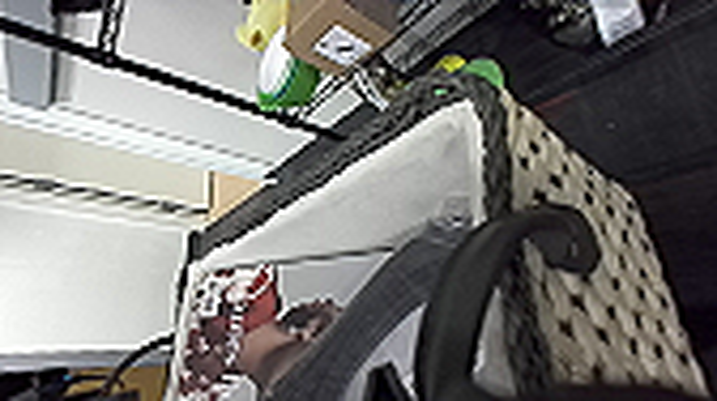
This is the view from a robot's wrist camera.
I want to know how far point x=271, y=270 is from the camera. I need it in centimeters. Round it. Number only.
34
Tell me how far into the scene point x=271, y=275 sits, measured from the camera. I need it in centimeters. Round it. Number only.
34
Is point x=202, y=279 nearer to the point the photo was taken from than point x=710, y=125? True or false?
false
